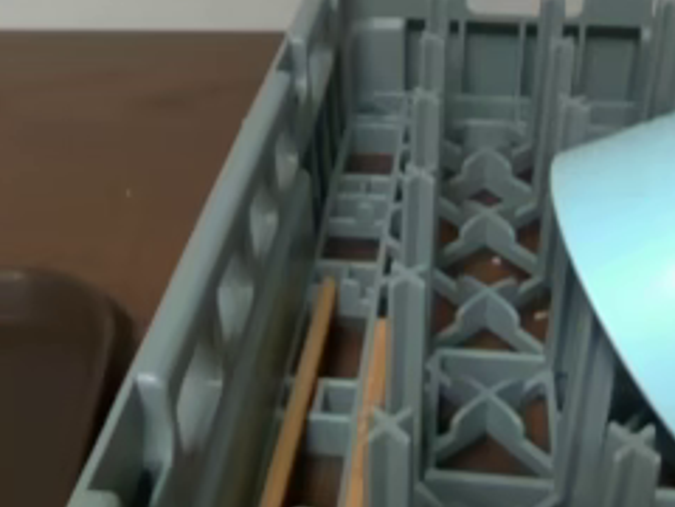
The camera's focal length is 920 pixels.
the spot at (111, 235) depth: 16.8 inches
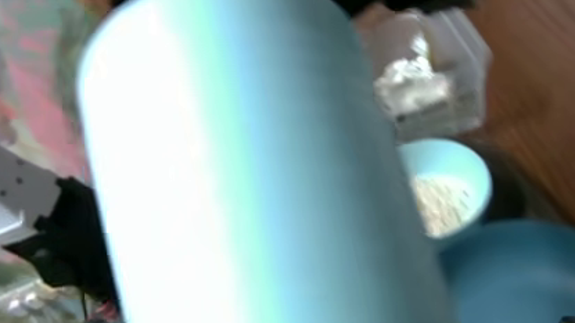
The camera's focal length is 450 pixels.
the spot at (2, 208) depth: 16.0 inches
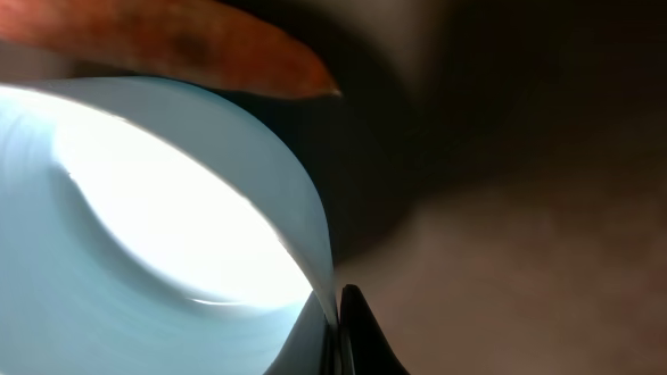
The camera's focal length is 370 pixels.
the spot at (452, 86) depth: 3.7 inches
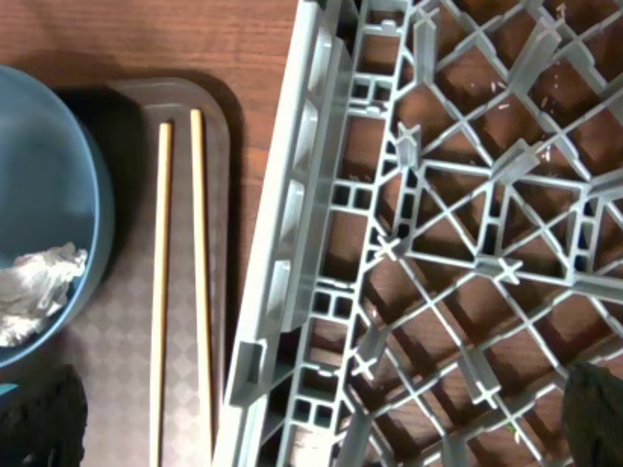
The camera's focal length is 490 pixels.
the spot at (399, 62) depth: 11.6 inches
